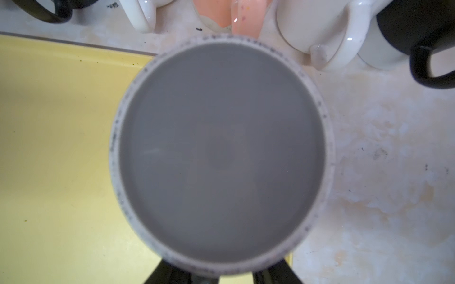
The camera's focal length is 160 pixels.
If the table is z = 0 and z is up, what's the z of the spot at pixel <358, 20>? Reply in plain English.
It's 0.066 metres up.
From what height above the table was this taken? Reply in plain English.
It's 0.169 metres up.
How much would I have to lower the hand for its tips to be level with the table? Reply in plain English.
The drop is 0.070 metres.
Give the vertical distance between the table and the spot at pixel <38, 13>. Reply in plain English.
Its height is 0.041 metres.
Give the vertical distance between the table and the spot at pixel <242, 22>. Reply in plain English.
It's 0.073 metres up.
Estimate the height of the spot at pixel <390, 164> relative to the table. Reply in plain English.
It's 0.000 metres up.
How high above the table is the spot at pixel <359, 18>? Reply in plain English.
It's 0.067 metres up.
